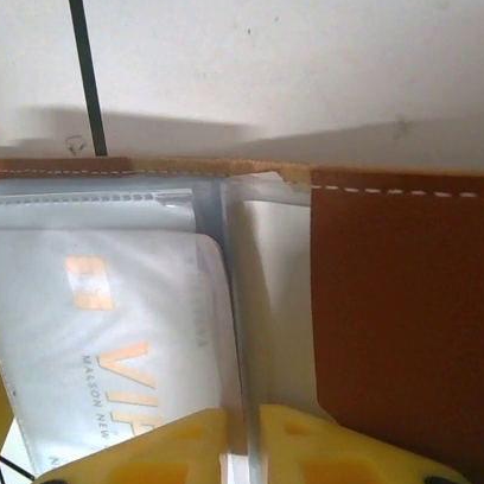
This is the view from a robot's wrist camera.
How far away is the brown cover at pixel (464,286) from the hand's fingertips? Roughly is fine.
2 in.
